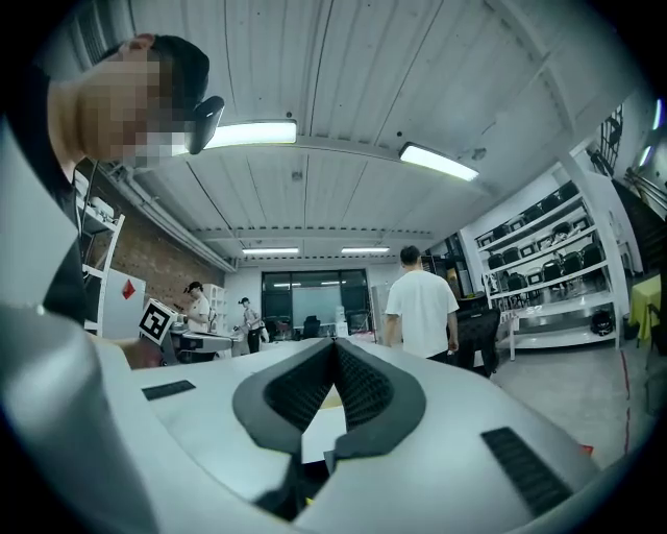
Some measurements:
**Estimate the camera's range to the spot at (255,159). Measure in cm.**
About 158 centimetres from the camera.

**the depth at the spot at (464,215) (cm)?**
About 288 centimetres from the camera.

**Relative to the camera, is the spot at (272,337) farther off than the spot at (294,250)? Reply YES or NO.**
YES

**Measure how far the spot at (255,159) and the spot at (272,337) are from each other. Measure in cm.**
The distance is about 461 centimetres.

